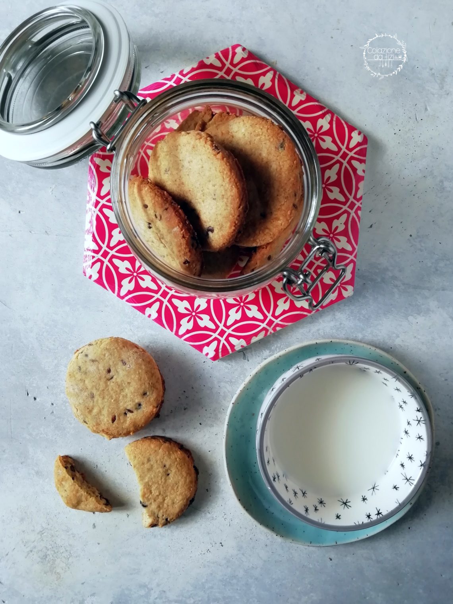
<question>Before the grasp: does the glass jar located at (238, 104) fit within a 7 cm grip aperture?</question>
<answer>nope</answer>
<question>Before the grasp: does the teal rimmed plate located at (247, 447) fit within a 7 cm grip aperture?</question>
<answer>nope</answer>
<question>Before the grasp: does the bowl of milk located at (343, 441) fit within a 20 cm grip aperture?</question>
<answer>yep</answer>
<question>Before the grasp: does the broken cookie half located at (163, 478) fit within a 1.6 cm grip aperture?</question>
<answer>nope</answer>
